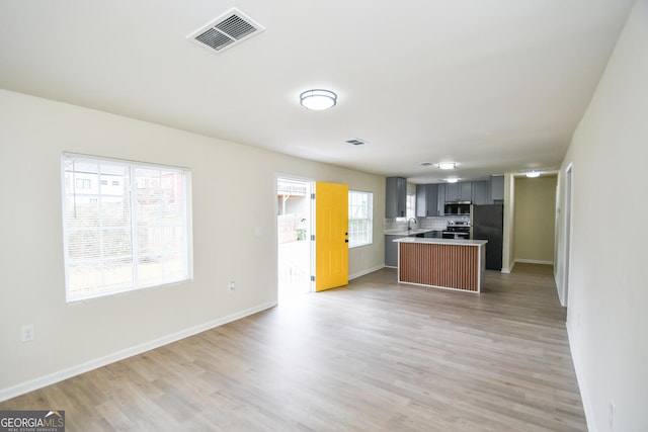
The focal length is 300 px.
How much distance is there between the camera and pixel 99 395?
8.02 feet

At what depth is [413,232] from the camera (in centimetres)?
839

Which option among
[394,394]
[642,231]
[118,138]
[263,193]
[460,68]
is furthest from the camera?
[263,193]

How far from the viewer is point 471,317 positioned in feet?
13.9

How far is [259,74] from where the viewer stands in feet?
6.91

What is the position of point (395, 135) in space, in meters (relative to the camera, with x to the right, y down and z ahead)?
(0.89, -1.01, 3.75)

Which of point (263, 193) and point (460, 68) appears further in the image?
point (263, 193)

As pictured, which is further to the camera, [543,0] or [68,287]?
[68,287]

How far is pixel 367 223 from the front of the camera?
7520mm

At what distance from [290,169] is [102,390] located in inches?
143

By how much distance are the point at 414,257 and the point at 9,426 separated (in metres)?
5.86

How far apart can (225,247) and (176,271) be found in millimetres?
669

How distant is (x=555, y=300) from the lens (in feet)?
16.5

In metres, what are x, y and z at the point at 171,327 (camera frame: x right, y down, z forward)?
(-1.77, 1.29, 3.48)

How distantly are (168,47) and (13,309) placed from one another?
8.10 ft

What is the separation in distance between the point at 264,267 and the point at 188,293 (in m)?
1.24

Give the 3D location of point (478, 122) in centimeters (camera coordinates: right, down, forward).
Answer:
(166, -100, 323)

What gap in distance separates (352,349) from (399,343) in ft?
1.82

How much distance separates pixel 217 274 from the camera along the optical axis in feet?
13.0

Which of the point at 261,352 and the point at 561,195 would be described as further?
the point at 561,195

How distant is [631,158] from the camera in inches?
54.9

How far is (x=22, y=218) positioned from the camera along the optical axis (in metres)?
2.48

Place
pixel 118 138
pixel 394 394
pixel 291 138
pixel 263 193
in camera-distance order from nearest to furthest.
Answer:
pixel 394 394 < pixel 118 138 < pixel 291 138 < pixel 263 193
